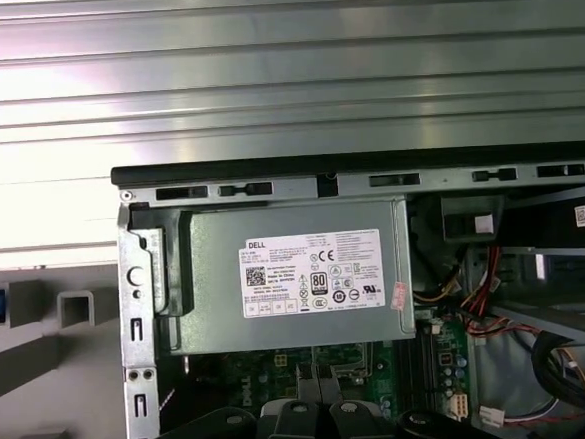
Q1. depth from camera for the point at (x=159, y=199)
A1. 0.206 m

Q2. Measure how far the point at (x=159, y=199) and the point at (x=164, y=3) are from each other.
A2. 0.276 m

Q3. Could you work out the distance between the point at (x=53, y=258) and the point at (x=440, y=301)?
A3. 0.358 m

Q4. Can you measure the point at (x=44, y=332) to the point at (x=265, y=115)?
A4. 0.288 m

